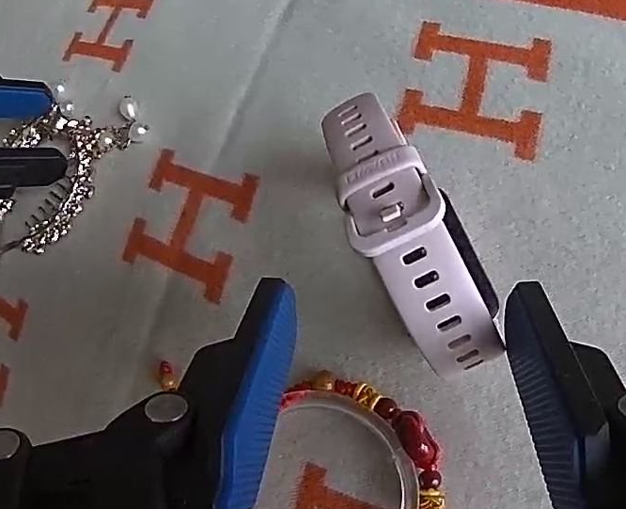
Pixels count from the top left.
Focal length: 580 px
[INFO] lens-to-spot at x=147, y=129 distance: 25.1 cm
[INFO] the spot at x=101, y=107 depth: 26.8 cm
[INFO] distance from camera to the spot at x=622, y=318: 16.4 cm
[INFO] true distance the spot at x=133, y=187 to the spot at x=356, y=389: 13.1 cm
[INFO] the spot at x=166, y=243 range from camera: 23.1 cm
[INFO] the spot at x=604, y=418 depth: 7.6 cm
[INFO] the spot at x=356, y=389-the spot at x=133, y=187 closer to camera: The spot at x=356, y=389
[INFO] d(the spot at x=147, y=129, the spot at x=166, y=243): 5.7 cm
